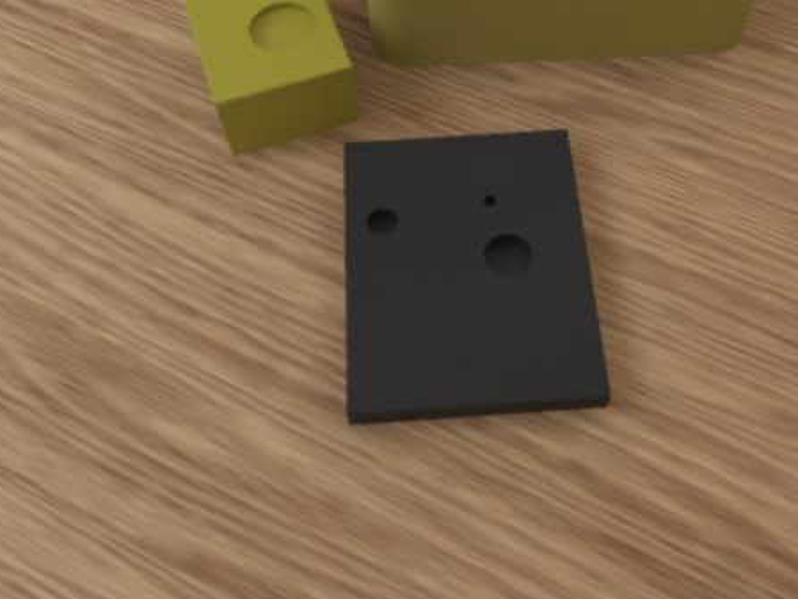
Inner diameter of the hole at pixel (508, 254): 1.5 centimetres
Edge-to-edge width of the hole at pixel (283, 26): 2.2 centimetres
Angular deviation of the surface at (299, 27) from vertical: 90°
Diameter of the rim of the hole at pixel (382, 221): 1.0 centimetres
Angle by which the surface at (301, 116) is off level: 90°
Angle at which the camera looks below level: 62°
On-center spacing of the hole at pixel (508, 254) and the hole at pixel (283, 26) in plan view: 10.3 centimetres
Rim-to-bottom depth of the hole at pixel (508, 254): 0.5 centimetres
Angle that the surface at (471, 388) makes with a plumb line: 90°
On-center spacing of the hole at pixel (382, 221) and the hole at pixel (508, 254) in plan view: 4.0 centimetres
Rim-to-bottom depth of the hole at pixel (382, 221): 0.5 centimetres
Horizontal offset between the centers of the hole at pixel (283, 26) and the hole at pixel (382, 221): 7.0 centimetres
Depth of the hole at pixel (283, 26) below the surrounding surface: 0.3 centimetres
